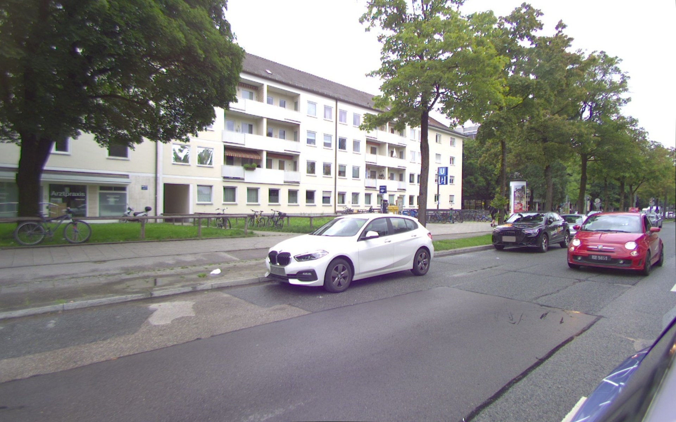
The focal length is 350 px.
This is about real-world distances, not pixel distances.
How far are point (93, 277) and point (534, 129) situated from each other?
23.0 metres

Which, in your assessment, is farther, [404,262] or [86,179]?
[86,179]

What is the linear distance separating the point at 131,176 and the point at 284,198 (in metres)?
13.1

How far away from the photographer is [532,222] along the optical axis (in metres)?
13.3

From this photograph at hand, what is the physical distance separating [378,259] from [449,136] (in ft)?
167

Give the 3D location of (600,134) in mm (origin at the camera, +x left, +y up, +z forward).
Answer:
(-18675, 4919, 24458)

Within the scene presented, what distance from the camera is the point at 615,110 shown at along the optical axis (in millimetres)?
25462

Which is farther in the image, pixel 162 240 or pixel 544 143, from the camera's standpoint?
pixel 544 143

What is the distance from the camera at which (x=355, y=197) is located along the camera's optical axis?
134 ft

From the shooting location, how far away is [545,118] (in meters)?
17.5

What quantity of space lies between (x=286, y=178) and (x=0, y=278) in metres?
27.3

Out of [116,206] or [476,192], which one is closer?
[116,206]

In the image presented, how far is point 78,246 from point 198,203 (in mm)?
18047

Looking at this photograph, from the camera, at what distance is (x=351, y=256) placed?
6.73 meters

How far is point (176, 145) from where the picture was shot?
2686cm

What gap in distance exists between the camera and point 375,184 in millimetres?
42193

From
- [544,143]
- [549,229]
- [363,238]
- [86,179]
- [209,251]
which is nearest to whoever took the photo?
[363,238]

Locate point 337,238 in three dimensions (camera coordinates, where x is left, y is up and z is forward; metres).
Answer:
(-0.07, -0.59, 6.83)

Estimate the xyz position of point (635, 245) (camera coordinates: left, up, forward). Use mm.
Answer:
(-7188, -877, 8317)

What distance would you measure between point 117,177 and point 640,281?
2676 centimetres

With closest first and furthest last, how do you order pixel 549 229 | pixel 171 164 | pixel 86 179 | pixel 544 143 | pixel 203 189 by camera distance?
pixel 549 229
pixel 544 143
pixel 86 179
pixel 171 164
pixel 203 189

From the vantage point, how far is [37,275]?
690 cm

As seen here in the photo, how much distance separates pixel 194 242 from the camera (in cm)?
1187
